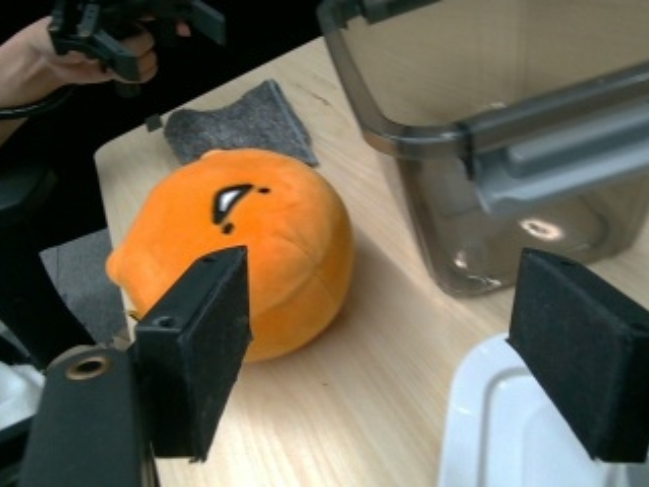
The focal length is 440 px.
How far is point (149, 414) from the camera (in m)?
0.07
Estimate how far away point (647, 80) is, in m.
0.16
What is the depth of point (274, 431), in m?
0.24
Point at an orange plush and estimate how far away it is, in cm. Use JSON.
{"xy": [248, 197], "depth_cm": 21.4}
